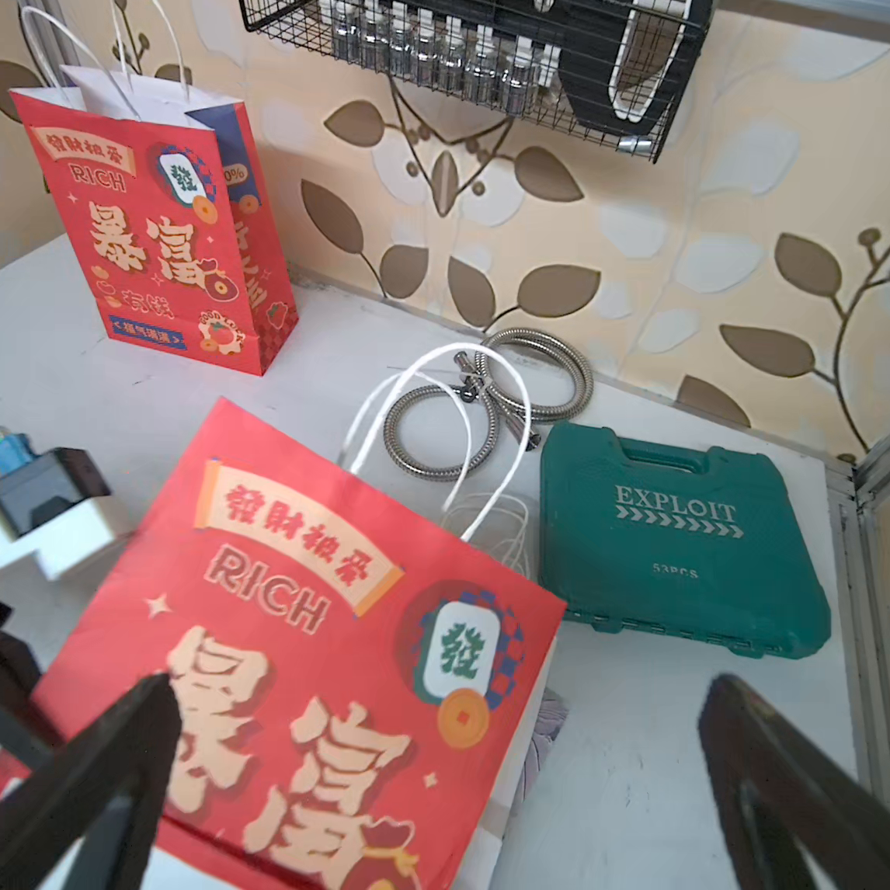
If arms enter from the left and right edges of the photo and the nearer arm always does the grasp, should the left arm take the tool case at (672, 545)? no
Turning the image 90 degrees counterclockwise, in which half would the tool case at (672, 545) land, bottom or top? top
